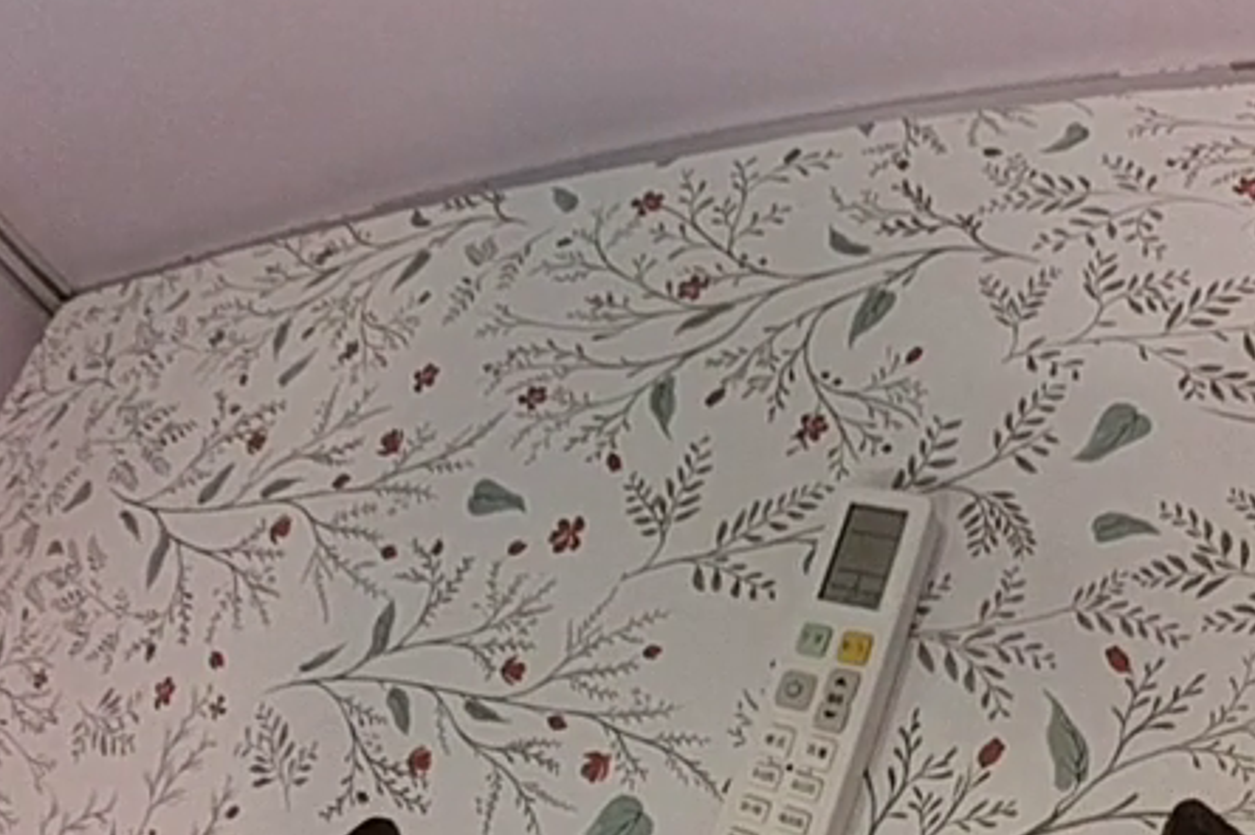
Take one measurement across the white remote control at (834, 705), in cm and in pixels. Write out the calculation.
Actual size ≈ 3.7 cm
Edge pixels: (769, 685), (880, 719)
Size in the image = √((880 - 769)² + (719 - 685)²) = 116 px
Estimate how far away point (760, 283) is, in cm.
43.6
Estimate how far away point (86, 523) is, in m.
0.498
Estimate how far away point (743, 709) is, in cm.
31.5
